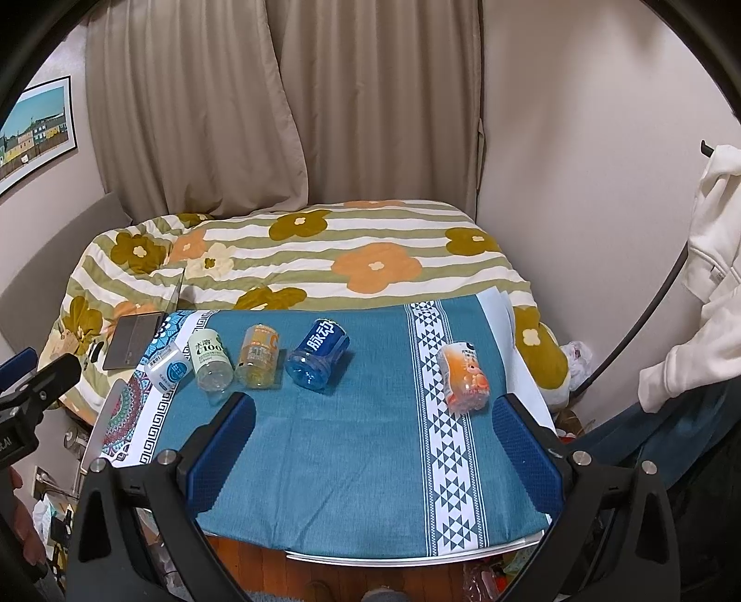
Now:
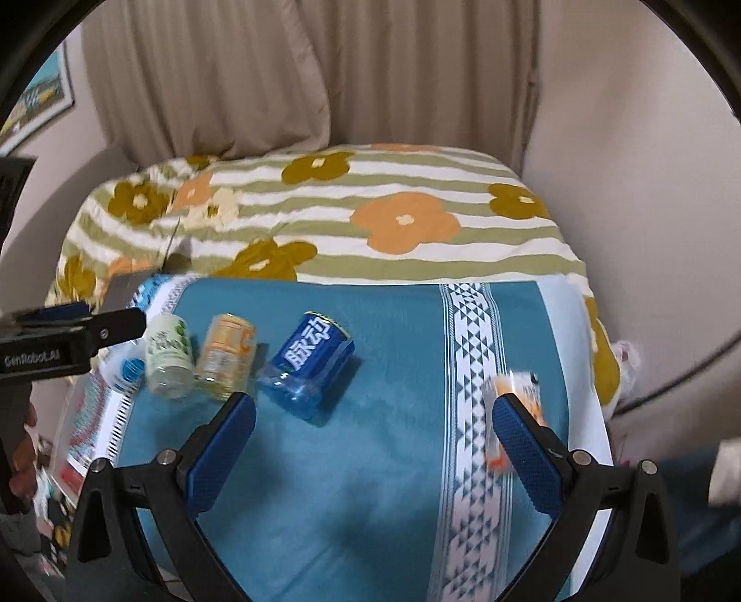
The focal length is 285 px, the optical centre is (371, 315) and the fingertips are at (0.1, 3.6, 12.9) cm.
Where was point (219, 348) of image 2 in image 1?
[257, 345]
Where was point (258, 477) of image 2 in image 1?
[285, 439]
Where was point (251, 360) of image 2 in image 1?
[276, 358]
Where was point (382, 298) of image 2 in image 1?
[363, 315]
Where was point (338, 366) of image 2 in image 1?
[340, 351]
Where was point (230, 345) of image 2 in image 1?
[264, 343]
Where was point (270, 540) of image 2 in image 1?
[295, 486]
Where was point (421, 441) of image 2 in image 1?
[400, 397]
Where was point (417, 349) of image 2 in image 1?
[391, 343]
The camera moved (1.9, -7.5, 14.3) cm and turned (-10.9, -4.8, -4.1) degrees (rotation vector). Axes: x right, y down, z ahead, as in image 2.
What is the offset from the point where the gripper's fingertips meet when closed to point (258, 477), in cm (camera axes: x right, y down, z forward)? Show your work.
In image 1: (285, 439)
Lens distortion: too large to triangulate
Depth ≈ 22.9 cm
Right of the camera ≈ -11.0 cm
Down from the camera ≈ 15.8 cm
From the fingertips = (right, down, depth) - fingertips = (-11.0, 15.8, 22.9) - (0.1, 3.6, 12.9) = (-11.1, 12.2, 10.0) cm
Is that point where the fingertips would close? no
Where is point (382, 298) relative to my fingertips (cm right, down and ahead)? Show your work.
In image 1: (363, 315)
Lens distortion: small
Corrected for the turn = (363, 315) rotated by (10.9, 4.8, 4.1) degrees = (389, 260)
Disparity in y = 260 - 298 = -38 px
Pixels from centre = 260 - 315 = -55 px
Depth = (focal length × move down - pixels from centre × move ahead) / disparity = (285 × (-7.5) - (-55) × 14.3) / (-38) = (-2137.5 - (-786.5)) / (-38) = -1351 / (-38) = 35.6 cm
Right of the camera = (x - centre x) × depth / focal length = (382 - 371) × 35.6 / 285 = 1.4 cm
Down from the camera = (y - centre y) × depth / focal length = (298 - 315) × 35.6 / 285 = -2.1 cm
From the fingertips = (right, down, depth) - fingertips = (1.4, -2.1, 35.6) - (0.1, 3.6, 12.9) = (1.3, -5.7, 22.7) cm
Is that point where the fingertips would close? no
